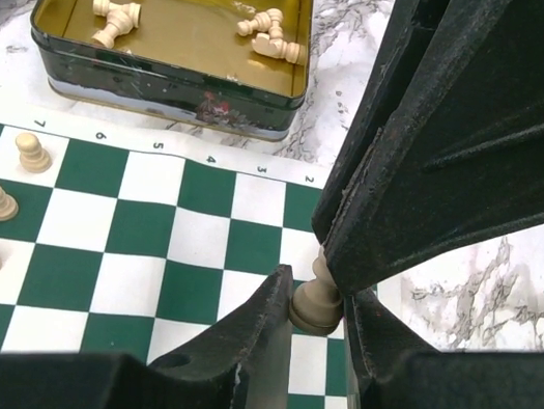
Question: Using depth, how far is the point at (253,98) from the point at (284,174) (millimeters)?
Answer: Somewhere around 63 millimeters.

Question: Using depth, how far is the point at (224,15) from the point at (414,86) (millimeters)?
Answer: Somewhere around 337 millimeters.

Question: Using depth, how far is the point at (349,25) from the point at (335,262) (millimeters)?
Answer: Somewhere around 379 millimeters.

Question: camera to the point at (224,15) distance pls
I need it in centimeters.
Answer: Around 39.3 centimeters.

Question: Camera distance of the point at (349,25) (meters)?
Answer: The depth is 0.432 meters.

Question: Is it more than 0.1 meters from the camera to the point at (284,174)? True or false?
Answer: true

